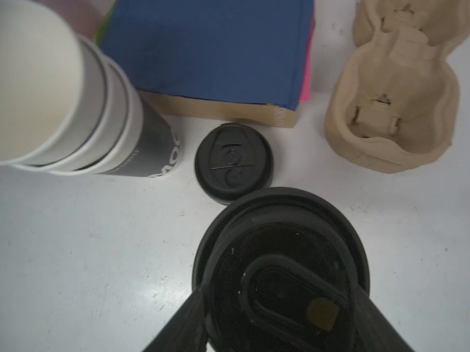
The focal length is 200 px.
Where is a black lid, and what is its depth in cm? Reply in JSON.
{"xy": [233, 158], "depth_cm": 20.8}
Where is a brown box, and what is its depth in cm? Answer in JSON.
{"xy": [260, 114], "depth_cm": 22.1}
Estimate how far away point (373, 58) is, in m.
0.200
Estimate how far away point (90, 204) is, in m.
0.242
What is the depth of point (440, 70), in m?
0.189
